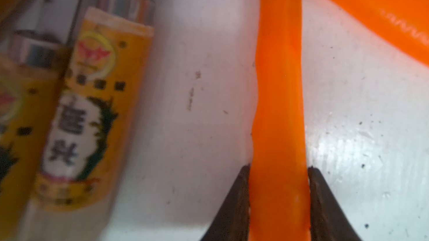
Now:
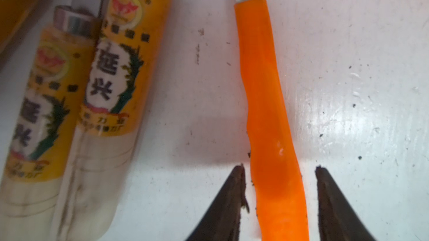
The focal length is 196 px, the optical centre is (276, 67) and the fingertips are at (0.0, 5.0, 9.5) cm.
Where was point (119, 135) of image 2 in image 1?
[87, 206]
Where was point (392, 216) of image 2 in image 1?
out of view
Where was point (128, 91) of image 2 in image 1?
[98, 151]
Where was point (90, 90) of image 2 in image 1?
[48, 156]
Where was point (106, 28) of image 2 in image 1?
[70, 79]
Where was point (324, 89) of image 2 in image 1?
[331, 146]
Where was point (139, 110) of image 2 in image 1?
[114, 171]
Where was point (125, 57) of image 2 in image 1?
[94, 111]
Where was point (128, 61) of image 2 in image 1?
[98, 116]
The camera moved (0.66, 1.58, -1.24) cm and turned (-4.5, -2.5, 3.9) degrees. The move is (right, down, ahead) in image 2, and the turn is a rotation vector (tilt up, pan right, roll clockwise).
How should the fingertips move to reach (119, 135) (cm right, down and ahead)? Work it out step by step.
Same point in image 1: (87, 206)
Lens distortion: small
With the camera's turn undone = (87, 206) rotated by (4.5, 2.5, -3.9) degrees = (120, 190)
Disparity in y = 190 - 135 = 55 px
Pixels from centre = 190 - 67 = 123 px
Depth = (focal length * move down - pixels from centre * move ahead) / disparity = (196 * 1.58 - 123 * (-1.24)) / 55 = (309.68 - (-152.52)) / 55 = 462.2 / 55 = 8.4 cm
Right of the camera ≈ -6.8 cm
Down from the camera ≈ 2.7 cm
Offset = (right, down, depth) - fingertips = (-6.8, 2.7, 8.4) - (0.0, 5.0, 9.5) = (-6.8, -2.3, -1.1) cm
Between the fingers? no
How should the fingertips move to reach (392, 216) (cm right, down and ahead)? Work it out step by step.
Same point in image 1: out of view, so can't triangulate
Depth by eye ≈ 13.4 cm
Right of the camera ≈ 7.9 cm
Down from the camera ≈ 9.6 cm
Offset = (right, down, depth) - fingertips = (7.9, 9.6, 13.4) - (0.0, 5.0, 9.5) = (7.9, 4.6, 3.9) cm
Between the fingers? no
